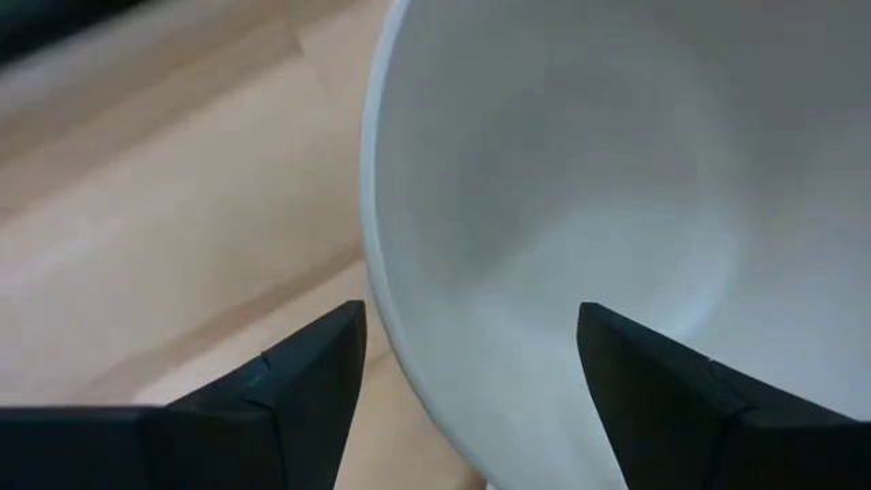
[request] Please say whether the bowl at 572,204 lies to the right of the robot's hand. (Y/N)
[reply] Y.
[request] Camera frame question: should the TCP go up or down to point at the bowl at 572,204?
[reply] up
